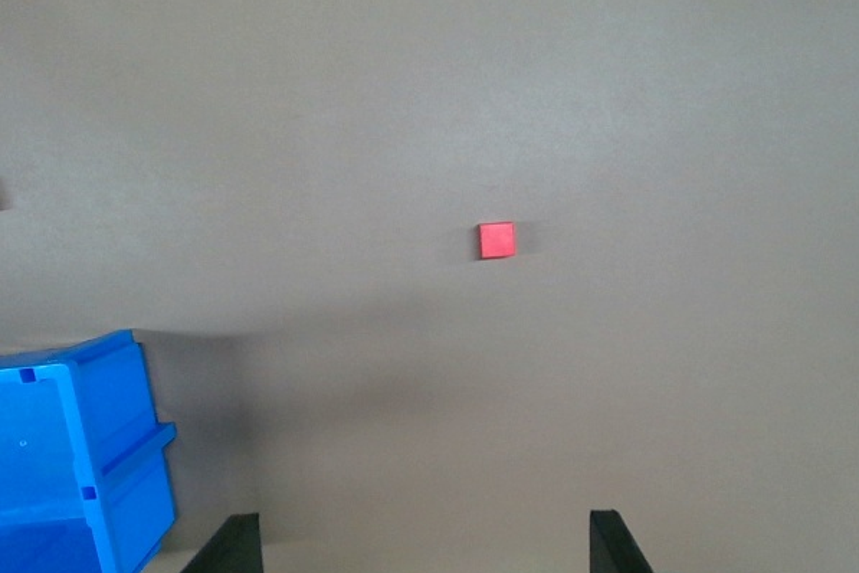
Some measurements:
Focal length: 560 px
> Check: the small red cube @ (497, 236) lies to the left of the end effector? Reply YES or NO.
NO
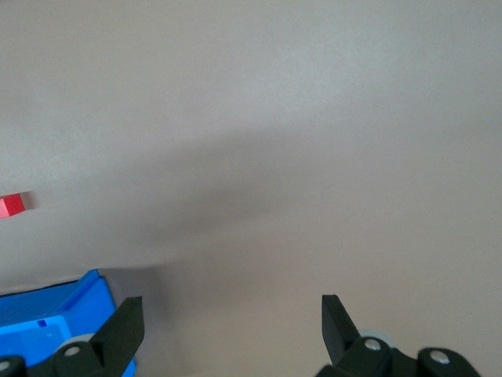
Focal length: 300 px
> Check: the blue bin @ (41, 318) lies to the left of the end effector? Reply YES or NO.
YES
